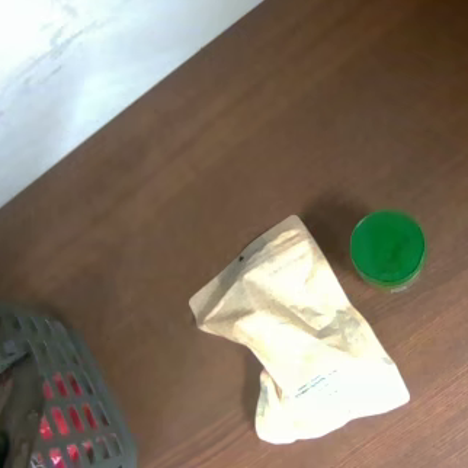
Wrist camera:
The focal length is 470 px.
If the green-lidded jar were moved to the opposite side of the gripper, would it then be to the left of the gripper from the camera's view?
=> Yes
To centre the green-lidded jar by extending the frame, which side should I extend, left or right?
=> Right
